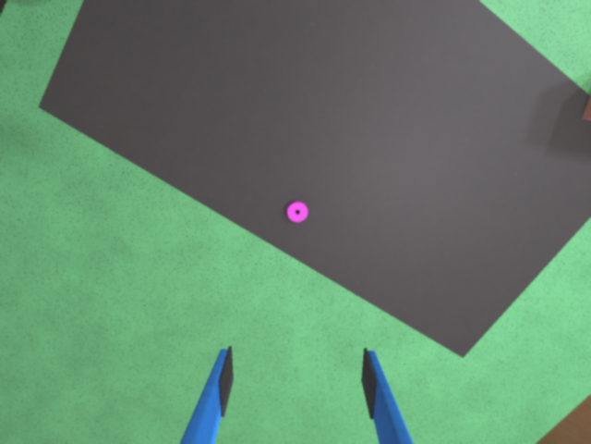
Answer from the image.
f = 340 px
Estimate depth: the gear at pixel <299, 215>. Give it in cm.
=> 36.7 centimetres
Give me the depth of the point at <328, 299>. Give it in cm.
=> 40.7 centimetres
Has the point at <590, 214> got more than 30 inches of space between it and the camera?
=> No
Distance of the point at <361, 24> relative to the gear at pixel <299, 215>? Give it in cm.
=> 19.5 centimetres
